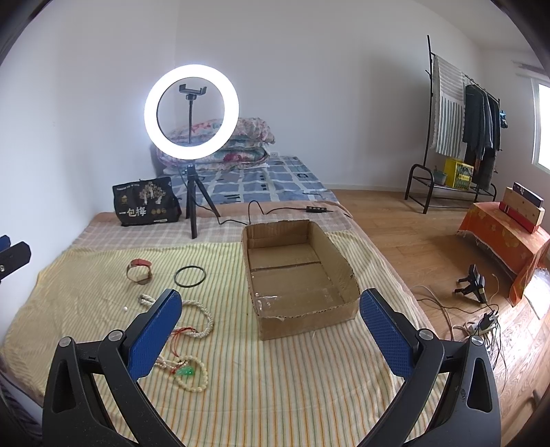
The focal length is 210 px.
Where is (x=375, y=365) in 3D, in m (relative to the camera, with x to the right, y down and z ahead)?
(0.155, 0.202, 0.236)

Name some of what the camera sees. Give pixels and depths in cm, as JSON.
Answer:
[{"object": "cardboard box", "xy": [275, 323], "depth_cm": 26.8}]

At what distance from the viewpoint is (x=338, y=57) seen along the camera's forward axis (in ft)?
4.192

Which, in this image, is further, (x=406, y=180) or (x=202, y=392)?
(x=406, y=180)

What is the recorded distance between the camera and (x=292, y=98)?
1481 millimetres

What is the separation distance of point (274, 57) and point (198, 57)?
0.626m

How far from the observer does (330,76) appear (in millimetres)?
1373

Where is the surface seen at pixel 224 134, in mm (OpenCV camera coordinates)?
(-114, -235, 485)

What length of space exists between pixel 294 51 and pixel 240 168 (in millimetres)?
1117

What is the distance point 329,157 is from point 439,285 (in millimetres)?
1371

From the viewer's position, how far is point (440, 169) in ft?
5.091

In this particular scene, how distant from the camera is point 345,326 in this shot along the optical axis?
0.309 m

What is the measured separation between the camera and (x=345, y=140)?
167.3 cm

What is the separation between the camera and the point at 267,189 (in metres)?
0.951

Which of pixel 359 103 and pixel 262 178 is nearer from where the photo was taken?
pixel 262 178

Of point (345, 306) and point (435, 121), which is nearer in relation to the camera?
point (345, 306)

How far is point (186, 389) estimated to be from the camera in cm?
21.0

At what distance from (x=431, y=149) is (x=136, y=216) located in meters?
2.086
